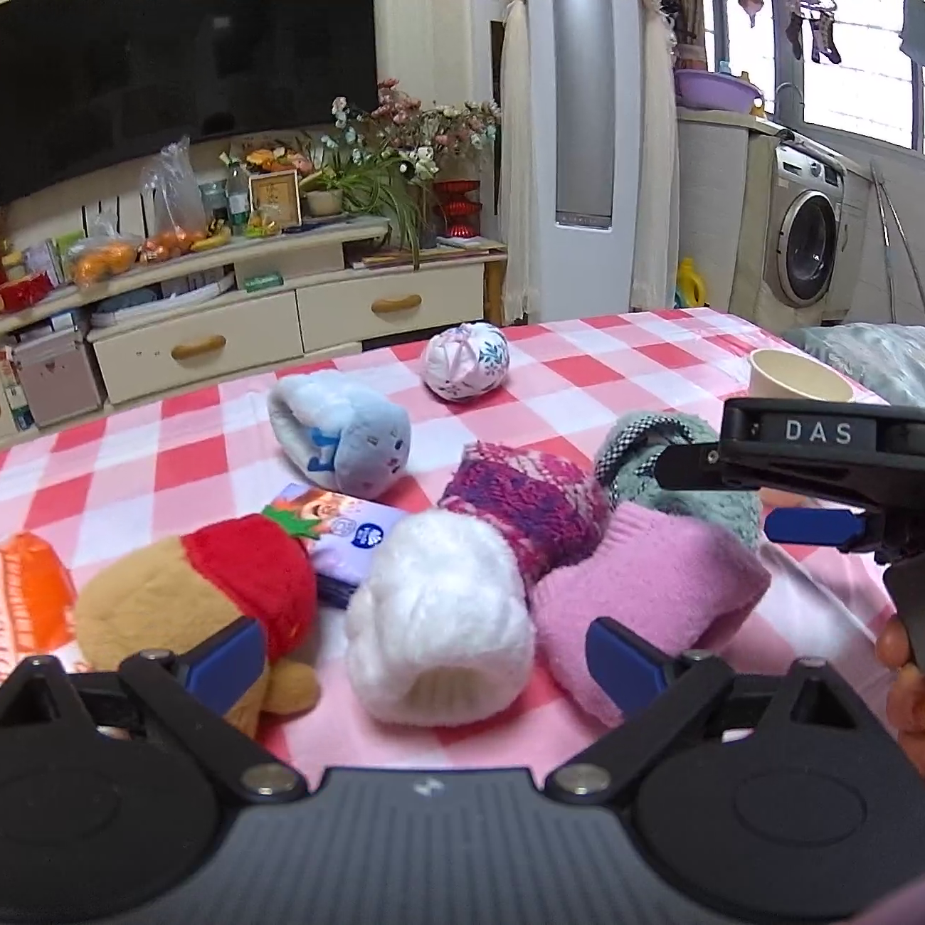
Which would survive longer if the image were gradually cropped from the right: the red cap at (x=259, y=573) or the white fluffy roll?
The red cap

If the wrist rolled 180 degrees so the camera is upside down, would the floral ball show up to the right or left of the red cap at (x=259, y=573)?
Left

If the picture loses rows of pixels from its bottom, does the blue plush outlast the white fluffy roll?
Yes

